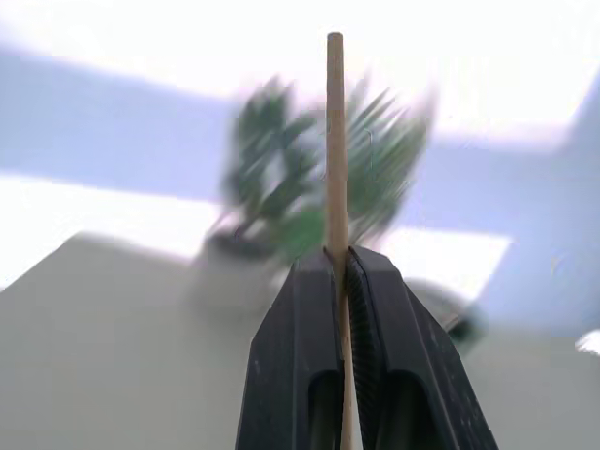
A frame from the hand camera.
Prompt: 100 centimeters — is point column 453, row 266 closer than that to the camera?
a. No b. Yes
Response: b. Yes

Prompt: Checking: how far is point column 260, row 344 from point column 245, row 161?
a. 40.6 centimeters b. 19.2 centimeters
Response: a. 40.6 centimeters

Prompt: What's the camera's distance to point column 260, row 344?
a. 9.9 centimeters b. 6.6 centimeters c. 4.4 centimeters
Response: b. 6.6 centimeters

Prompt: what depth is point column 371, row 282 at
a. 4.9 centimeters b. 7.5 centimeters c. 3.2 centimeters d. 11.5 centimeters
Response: b. 7.5 centimeters

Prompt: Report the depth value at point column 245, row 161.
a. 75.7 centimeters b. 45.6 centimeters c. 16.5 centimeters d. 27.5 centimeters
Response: b. 45.6 centimeters

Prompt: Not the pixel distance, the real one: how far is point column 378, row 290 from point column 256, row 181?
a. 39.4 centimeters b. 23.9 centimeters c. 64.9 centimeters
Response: a. 39.4 centimeters

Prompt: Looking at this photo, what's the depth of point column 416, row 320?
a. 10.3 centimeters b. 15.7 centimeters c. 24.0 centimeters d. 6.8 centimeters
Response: d. 6.8 centimeters

